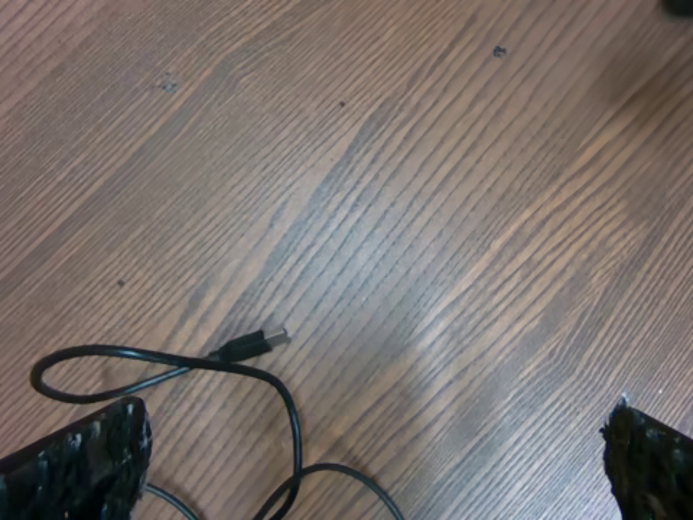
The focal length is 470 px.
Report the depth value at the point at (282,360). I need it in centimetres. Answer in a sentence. The point at (282,360) has a depth from the camera of 29.5 centimetres.
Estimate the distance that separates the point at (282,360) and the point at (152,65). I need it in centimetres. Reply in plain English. Straight-line distance, the point at (282,360) to the point at (152,65): 21.9 centimetres.
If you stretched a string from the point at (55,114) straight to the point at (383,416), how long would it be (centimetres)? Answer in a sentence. The direct distance between the point at (55,114) and the point at (383,416) works out to 29.3 centimetres.
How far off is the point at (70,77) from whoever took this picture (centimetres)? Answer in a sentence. Relative to the camera, the point at (70,77) sits at a depth of 33.3 centimetres.
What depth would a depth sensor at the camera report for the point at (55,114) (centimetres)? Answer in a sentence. From the viewpoint of this photo, the point at (55,114) is 32.9 centimetres away.
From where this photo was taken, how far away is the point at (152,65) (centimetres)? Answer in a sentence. The range from the camera to the point at (152,65) is 33.2 centimetres.
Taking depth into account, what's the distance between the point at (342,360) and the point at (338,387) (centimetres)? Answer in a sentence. In the real scene, the point at (342,360) and the point at (338,387) are separated by 1.7 centimetres, point to point.
